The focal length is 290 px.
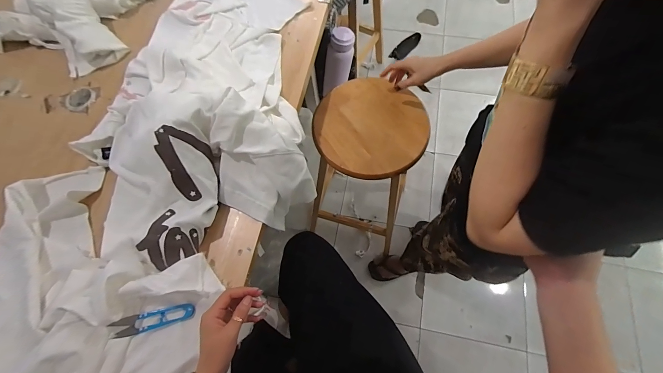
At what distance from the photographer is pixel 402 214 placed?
1.402m

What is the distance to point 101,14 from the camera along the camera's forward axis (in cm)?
74.4

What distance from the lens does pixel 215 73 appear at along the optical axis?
64.0 centimetres

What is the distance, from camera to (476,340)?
1124 mm

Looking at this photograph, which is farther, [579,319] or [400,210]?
[400,210]

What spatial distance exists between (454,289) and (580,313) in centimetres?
98.1

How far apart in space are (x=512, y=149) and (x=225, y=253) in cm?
46.4

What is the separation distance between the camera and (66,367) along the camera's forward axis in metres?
0.408

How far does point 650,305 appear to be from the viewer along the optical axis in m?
1.227

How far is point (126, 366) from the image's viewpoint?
443 mm

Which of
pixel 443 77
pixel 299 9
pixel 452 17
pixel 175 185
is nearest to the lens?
pixel 175 185

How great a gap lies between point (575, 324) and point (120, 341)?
60.4 centimetres

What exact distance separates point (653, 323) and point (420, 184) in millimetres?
1086

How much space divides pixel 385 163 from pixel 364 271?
71.0cm

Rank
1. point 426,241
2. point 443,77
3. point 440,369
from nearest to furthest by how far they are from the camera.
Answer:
point 426,241, point 440,369, point 443,77

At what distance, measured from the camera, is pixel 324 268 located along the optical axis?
2.018 feet

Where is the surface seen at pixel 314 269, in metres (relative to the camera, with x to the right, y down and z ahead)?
(-0.036, 0.176, 0.621)

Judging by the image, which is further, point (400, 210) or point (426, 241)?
point (400, 210)

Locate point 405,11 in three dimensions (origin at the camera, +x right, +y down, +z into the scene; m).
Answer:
(0.458, -1.082, 1.819)

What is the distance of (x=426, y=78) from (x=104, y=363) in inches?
30.21

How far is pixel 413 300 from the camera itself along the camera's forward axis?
1.211 metres

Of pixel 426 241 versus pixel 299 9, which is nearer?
pixel 299 9

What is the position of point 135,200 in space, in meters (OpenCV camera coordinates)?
(-0.364, 0.026, 0.545)
